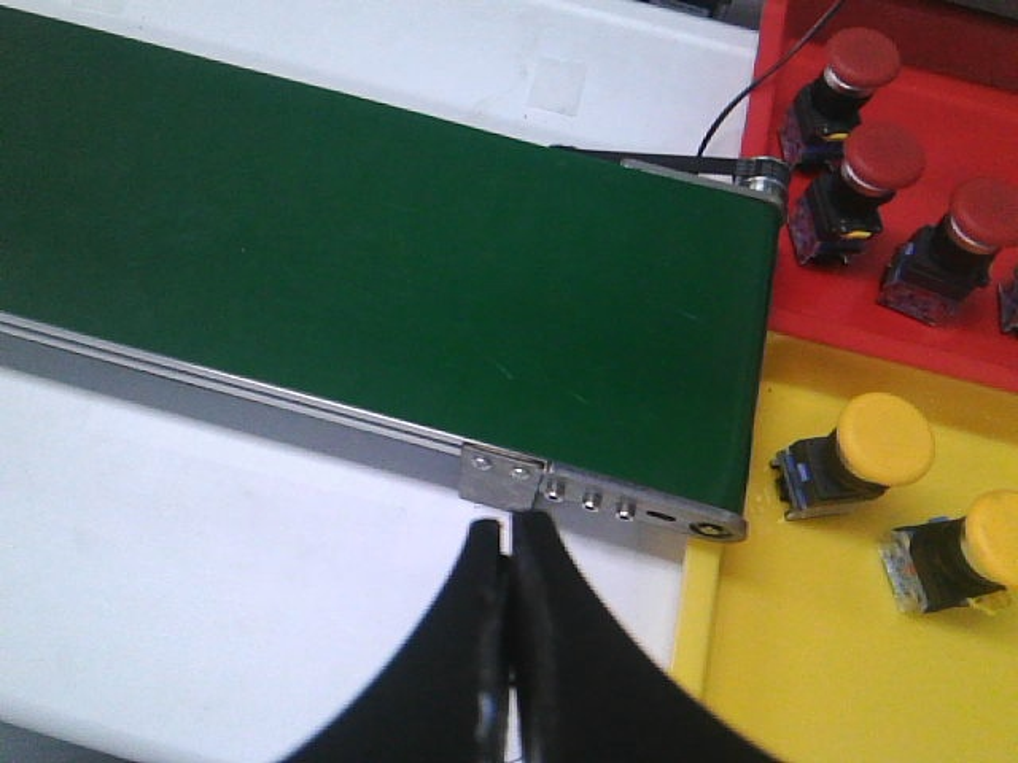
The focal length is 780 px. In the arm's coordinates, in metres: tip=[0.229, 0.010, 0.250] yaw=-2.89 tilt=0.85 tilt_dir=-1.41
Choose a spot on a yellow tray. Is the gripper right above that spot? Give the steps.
Yellow tray: at (797, 647)
Spot straight below the gripper: (472, 709)
Offset right in the picture ~ 0.141 m
Offset up in the picture ~ 0.024 m
Picture right, in the arm's axes = (cos(yaw), sin(yaw)) = (cos(-2.89), sin(-2.89)) = (-0.969, -0.249)
Picture up, in the arm's axes = (-sin(yaw), cos(yaw)) = (0.249, -0.969)
Move = offset right * picture right + offset up * picture up = 0.141 * (-0.969, -0.249) + 0.024 * (0.249, -0.969) = (-0.131, -0.058) m
Goal = tip + move = (0.229, 0.010) + (-0.131, -0.058) = (0.098, -0.048) m
Length of the move = sqrt((-0.131)**2 + (-0.058)**2) = 0.143 m
Lined up (within 0.02 m)? 0.143 >= 0.02, so no
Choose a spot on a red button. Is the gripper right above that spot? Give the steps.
Red button: at (864, 59)
Spot straight below the gripper: (472, 709)
Offset right in the picture ~ 0.192 m
Offset up in the picture ~ 0.289 m
Picture right, in the arm's axes = (cos(yaw), sin(yaw)) = (cos(-2.89), sin(-2.89)) = (-0.969, -0.249)
Picture up, in the arm's axes = (-sin(yaw), cos(yaw)) = (0.249, -0.969)
Move = offset right * picture right + offset up * picture up = 0.192 * (-0.969, -0.249) + 0.289 * (0.249, -0.969) = (-0.114, -0.328) m
Goal = tip + move = (0.229, 0.010) + (-0.114, -0.328) = (0.115, -0.318) m
Length of the move = sqrt((-0.114)**2 + (-0.328)**2) = 0.347 m
Lined up (within 0.02 m)? 0.347 >= 0.02, so no
